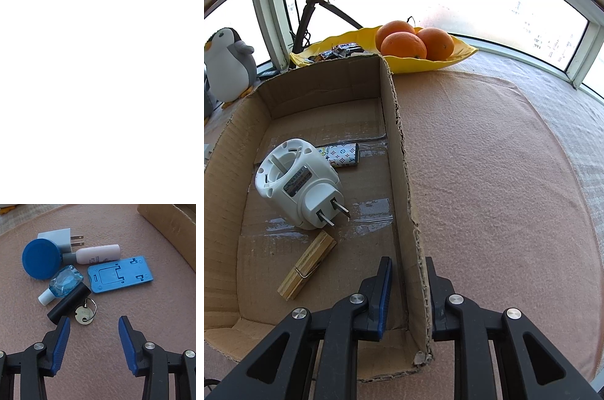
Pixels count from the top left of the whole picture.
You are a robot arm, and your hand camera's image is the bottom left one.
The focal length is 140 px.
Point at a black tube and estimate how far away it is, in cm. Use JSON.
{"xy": [68, 303], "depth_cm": 13.9}
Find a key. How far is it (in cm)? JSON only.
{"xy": [84, 314], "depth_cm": 14.6}
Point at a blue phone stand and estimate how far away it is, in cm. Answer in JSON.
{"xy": [119, 274], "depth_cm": 16.5}
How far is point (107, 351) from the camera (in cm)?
13.2
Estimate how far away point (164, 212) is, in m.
0.166
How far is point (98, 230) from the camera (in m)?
0.203
